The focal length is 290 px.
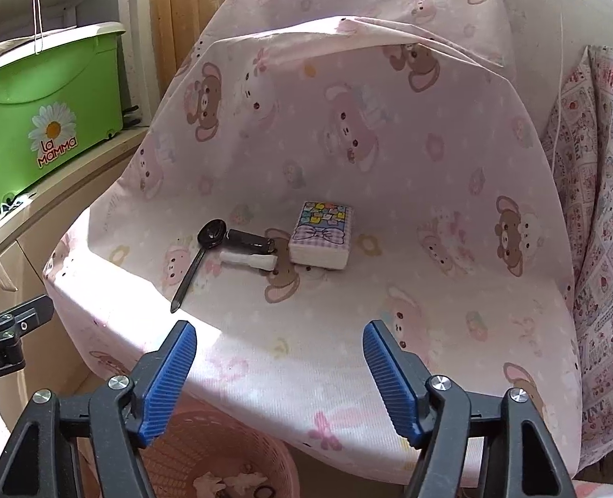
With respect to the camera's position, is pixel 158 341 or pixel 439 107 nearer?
pixel 158 341

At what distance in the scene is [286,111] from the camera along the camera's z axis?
278 mm

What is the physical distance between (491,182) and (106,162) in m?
0.66

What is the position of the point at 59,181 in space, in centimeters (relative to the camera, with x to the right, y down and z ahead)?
(-45.0, -12.6, 37.9)

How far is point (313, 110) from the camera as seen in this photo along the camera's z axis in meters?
0.27

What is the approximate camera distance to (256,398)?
171 mm

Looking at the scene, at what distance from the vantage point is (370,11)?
331mm

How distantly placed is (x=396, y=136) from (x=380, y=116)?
2.4 centimetres

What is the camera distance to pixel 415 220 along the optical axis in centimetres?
29.7

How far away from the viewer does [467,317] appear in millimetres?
227

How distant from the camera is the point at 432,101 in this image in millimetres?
222

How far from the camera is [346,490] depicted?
40.8 centimetres

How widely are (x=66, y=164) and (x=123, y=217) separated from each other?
1.100ft

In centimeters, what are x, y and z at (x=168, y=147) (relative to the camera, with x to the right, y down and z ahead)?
(-16.8, -12.6, 31.2)

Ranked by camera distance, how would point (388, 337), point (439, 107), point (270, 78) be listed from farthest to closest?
point (270, 78)
point (439, 107)
point (388, 337)

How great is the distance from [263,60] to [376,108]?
4.50 inches

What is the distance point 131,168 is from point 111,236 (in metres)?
0.09

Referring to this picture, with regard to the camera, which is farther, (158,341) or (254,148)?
(254,148)

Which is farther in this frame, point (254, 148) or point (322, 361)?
point (254, 148)

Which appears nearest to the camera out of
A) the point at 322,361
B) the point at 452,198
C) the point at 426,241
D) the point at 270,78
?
the point at 322,361

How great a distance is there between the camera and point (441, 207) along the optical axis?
11.12 inches

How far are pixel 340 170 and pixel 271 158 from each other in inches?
3.06

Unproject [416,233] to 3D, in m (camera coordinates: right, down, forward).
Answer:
(0.122, -0.016, 0.304)
